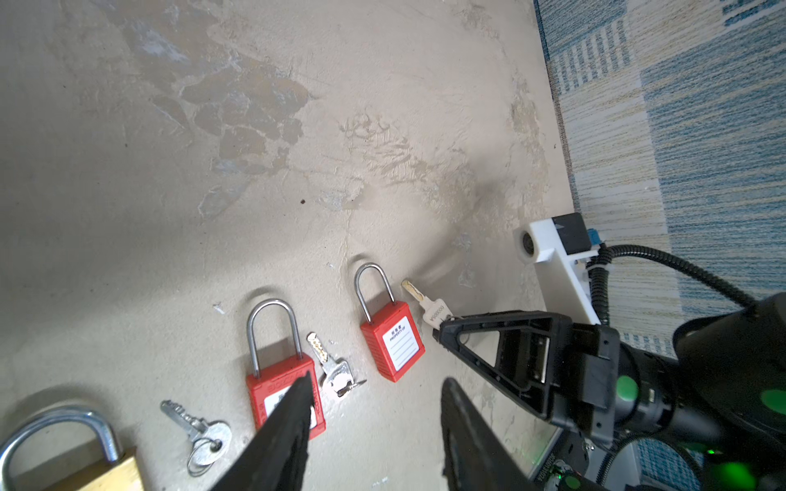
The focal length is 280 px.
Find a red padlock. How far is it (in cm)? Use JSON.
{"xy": [391, 334], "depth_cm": 21.5}
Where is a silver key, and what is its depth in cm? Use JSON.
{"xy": [203, 432], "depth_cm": 15.8}
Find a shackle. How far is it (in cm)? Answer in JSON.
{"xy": [83, 415], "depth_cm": 12.6}
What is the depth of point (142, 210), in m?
0.152
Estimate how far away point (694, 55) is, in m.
0.379
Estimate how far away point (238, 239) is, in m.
0.178
